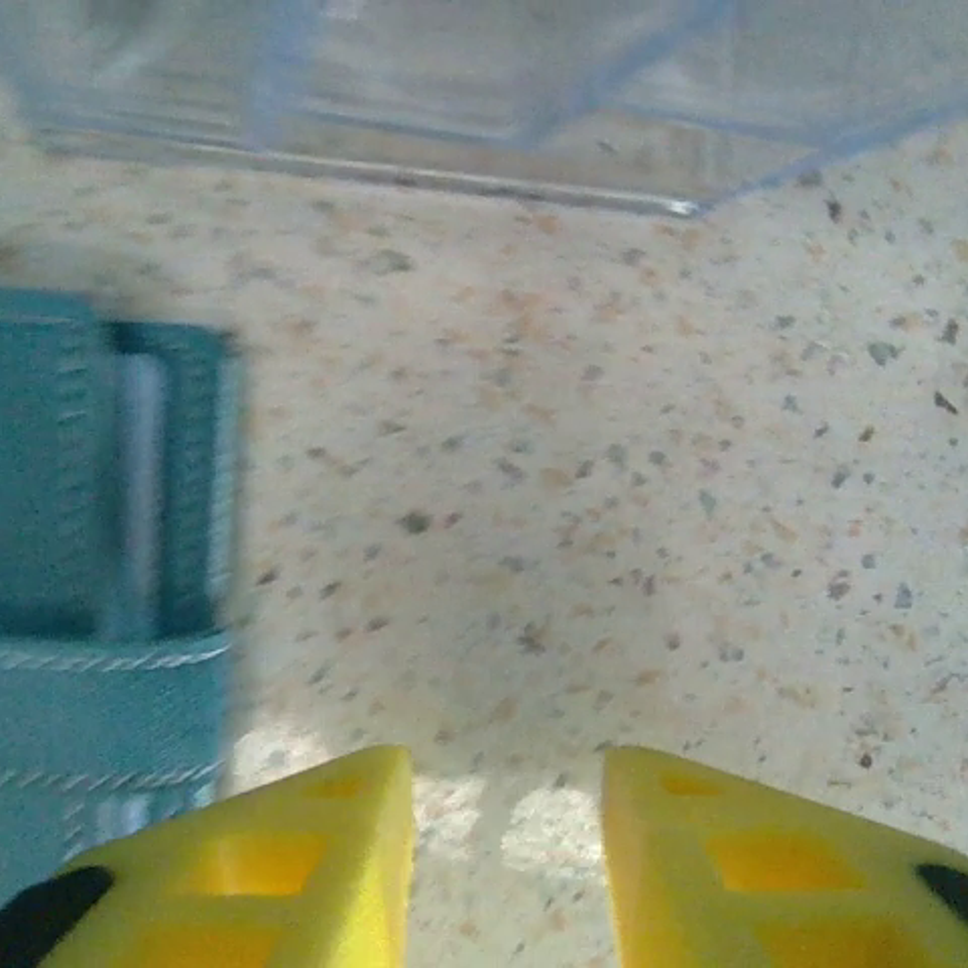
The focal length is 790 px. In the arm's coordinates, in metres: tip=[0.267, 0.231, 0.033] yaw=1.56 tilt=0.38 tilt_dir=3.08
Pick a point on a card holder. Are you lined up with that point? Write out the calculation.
Card holder: at (59, 737)
Spot straight below the gripper: (503, 711)
Gap right in the image ~ -0.056 m
Gap up in the image ~ 0.004 m
Image right, in the arm's axes = (cos(yaw), sin(yaw)) = (cos(1.56), sin(1.56)) = (0.011, 1.000)
Image up, in the arm's axes = (-sin(yaw), cos(yaw)) = (-1.000, 0.011)
Move = gap right * image right + gap up * image up = -0.056 * (0.011, 1.000) + 0.004 * (-1.000, 0.011) = (-0.005, -0.056) m
Goal = tip + move = (0.267, 0.231) + (-0.005, -0.056) = (0.262, 0.175) m
Length of the move = sqrt((-0.005)**2 + (-0.056)**2) = 0.056 m
Lined up (within 0.02 m)? 0.056 >= 0.02, so no
